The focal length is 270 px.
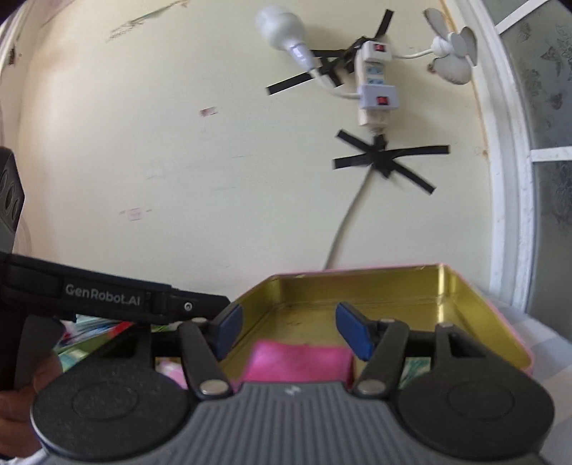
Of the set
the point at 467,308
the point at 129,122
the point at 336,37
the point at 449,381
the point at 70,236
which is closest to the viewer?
the point at 449,381

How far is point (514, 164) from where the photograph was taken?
0.37 meters

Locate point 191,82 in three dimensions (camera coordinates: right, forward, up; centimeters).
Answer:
(-19.7, 41.8, 31.8)

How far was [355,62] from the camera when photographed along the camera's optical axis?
0.37 metres

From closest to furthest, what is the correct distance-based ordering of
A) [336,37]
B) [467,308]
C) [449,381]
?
[449,381]
[467,308]
[336,37]

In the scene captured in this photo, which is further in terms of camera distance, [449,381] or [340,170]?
[340,170]

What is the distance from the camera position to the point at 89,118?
0.44m

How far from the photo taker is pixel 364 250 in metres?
0.46

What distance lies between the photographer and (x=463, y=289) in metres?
0.30

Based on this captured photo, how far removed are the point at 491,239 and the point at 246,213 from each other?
0.49 meters

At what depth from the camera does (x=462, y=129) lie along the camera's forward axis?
40.9 cm

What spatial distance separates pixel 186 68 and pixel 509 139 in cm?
64.9

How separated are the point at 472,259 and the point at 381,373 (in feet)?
1.70

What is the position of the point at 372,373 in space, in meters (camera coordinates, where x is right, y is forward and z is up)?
(0.021, 0.062, -0.033)

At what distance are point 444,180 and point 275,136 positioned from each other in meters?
0.32

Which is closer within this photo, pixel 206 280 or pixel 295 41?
pixel 295 41

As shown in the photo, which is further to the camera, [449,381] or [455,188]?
[455,188]

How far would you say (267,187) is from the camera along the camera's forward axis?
45.0 centimetres

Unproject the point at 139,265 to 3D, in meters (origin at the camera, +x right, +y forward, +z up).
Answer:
(-0.319, 0.490, -0.038)

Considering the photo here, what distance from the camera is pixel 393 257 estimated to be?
46.1cm

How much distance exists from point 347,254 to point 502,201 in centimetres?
33.3

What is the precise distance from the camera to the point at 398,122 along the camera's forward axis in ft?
1.37

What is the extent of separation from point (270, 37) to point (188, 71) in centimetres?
18.1
